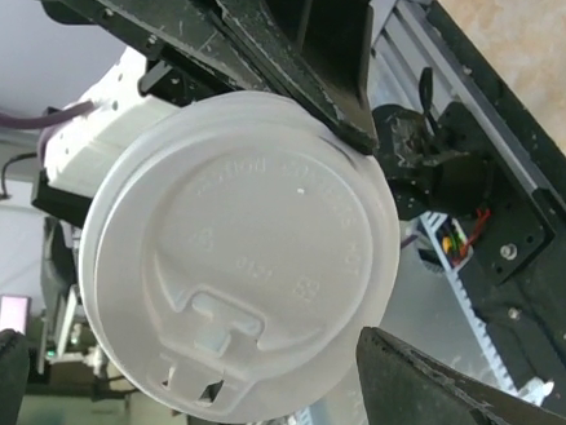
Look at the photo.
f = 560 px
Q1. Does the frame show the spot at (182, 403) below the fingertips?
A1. Yes.

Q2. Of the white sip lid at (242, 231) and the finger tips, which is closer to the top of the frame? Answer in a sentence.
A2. The white sip lid at (242, 231) is nearer the top of the frame than the finger tips.

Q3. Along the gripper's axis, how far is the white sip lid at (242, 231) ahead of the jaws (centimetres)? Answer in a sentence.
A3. Counting only the direction the gripper points, the white sip lid at (242, 231) is ahead of the jaw tips by 1.6 centimetres.

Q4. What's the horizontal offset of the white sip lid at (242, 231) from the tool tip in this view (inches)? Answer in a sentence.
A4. Laterally, the white sip lid at (242, 231) lies away from the gripper tips by 0.5 inches right.

